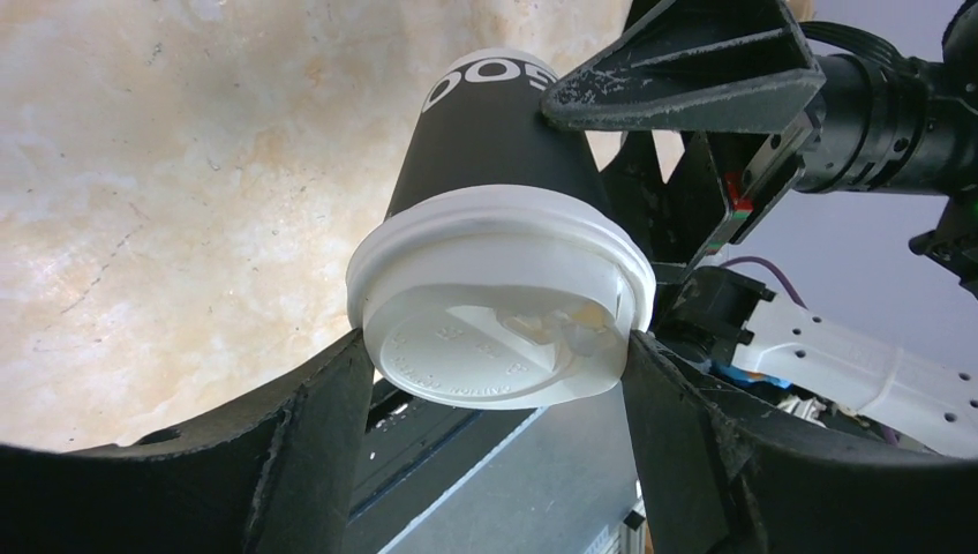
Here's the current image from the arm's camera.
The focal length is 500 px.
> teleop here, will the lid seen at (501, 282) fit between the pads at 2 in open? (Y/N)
N
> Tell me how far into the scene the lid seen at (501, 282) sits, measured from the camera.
118 mm from the camera.
